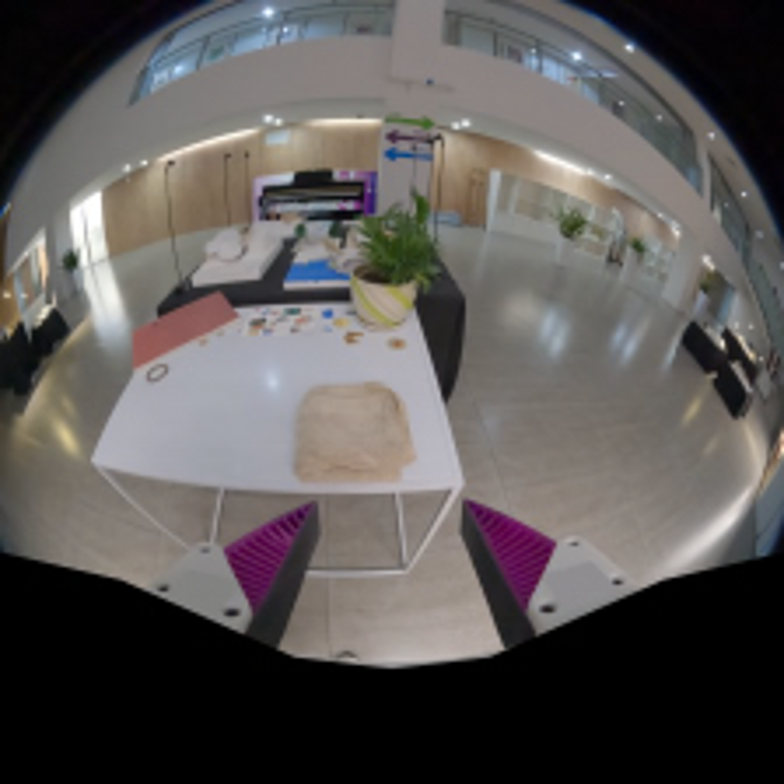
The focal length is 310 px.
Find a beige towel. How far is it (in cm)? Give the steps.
Location: (362, 432)
Endpoints: (299, 432), (407, 432)
Apparent size = 407 - 299 = 108 px
Physical size ~ 19.7 cm
Depth = focal length * physical size / apparent size = 310 * 19.7 / 108 = 56.5 cm
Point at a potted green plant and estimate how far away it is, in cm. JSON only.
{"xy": [397, 250], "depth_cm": 66.8}
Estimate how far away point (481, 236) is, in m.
4.879
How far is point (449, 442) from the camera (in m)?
0.568
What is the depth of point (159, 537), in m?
0.976
